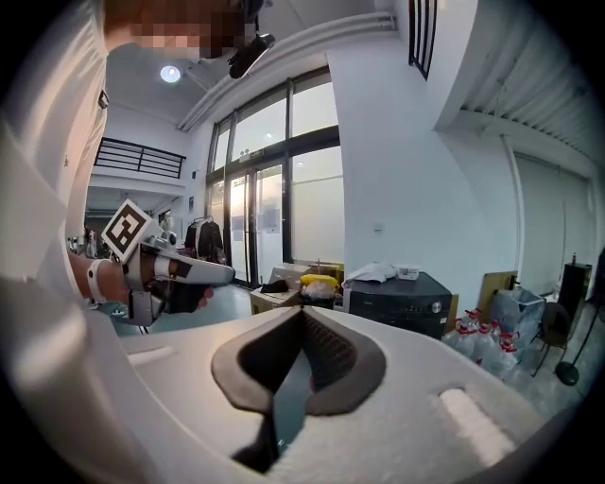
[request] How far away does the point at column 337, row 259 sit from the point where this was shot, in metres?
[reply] It's about 1.976 metres away.
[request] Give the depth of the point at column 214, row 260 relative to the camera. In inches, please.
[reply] It's 94.7 inches away.
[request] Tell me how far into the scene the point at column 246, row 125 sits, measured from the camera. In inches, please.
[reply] Close to 105.9 inches.
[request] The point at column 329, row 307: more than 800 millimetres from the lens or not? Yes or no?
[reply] Yes
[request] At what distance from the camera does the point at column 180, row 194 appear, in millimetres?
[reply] Estimated at 3272 millimetres.
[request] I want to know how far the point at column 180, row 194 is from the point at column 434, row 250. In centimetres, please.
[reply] About 546.8 centimetres, straight-line.
